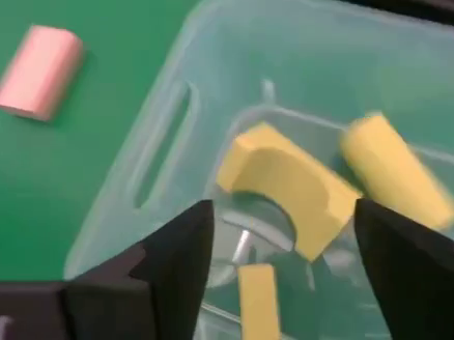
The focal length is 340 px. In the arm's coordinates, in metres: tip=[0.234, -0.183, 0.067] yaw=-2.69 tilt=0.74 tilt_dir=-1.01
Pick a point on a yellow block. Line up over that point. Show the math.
Yellow block: at (267, 168)
Where the gripper would land: (284, 241)
Offset right in the image ≈ -0.006 m
Offset up in the image ≈ 0.029 m
Image right, in the arm's axes = (cos(yaw), sin(yaw)) = (cos(-2.69), sin(-2.69)) = (-0.900, -0.436)
Image up, in the arm's axes = (-sin(yaw), cos(yaw)) = (0.436, -0.900)
Move = offset right · image right + offset up · image up = -0.006 · (-0.900, -0.436) + 0.029 · (0.436, -0.900) = (0.018, -0.023) m
New position = tip + move = (0.234, -0.183) + (0.018, -0.023) = (0.252, -0.206) m
Length of the move = √(0.018² + (-0.023)²) = 0.029 m
Lined up to begin with (within 0.02 m)? 0.029 ≥ 0.02, so no
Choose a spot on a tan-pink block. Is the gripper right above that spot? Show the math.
Tan-pink block: at (28, 94)
Where the gripper would land: (284, 241)
Offset right in the image ≈ -0.152 m
Offset up in the image ≈ 0.087 m
Image right, in the arm's axes = (cos(yaw), sin(yaw)) = (cos(-2.69), sin(-2.69)) = (-0.900, -0.436)
Image up, in the arm's axes = (-sin(yaw), cos(yaw)) = (0.436, -0.900)
Move = offset right · image right + offset up · image up = -0.152 · (-0.900, -0.436) + 0.087 · (0.436, -0.900) = (0.175, -0.012) m
New position = tip + move = (0.234, -0.183) + (0.175, -0.012) = (0.409, -0.195) m
Length of the move = √(0.175² + (-0.012)²) = 0.175 m
Lined up (within 0.02 m)? 0.175 ≥ 0.02, so no
